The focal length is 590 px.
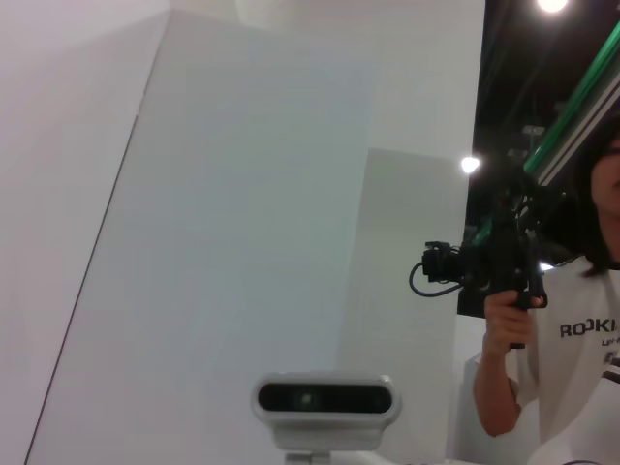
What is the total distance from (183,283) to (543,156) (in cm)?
332.4

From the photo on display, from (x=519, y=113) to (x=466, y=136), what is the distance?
2154 mm

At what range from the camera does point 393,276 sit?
1816mm

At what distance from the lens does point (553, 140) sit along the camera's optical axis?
359.0 cm

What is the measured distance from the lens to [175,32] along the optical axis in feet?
3.336

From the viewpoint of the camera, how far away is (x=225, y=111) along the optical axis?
0.976 metres

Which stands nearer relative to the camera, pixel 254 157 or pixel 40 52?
pixel 40 52

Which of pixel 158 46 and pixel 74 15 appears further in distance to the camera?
pixel 158 46

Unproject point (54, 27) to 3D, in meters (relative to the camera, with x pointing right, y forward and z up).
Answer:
(-0.295, 0.706, 0.246)

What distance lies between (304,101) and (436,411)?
42.93 inches

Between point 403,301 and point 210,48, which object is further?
point 403,301

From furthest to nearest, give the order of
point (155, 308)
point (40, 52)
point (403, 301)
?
point (403, 301) > point (155, 308) > point (40, 52)

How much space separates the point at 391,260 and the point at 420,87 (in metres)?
0.635

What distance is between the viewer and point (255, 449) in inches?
31.22

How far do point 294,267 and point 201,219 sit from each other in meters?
0.163

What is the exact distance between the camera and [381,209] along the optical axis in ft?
6.191

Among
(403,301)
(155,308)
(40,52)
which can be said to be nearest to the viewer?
(40,52)

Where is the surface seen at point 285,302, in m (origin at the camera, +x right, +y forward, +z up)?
(-0.027, 0.875, -0.101)

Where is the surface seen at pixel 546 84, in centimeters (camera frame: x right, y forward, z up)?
(147.5, 361.4, 91.4)

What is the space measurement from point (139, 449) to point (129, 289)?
0.223 m

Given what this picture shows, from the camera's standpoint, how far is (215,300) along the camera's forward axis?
86.9cm

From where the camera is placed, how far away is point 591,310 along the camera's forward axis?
101.8 cm

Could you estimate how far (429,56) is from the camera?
208.5cm
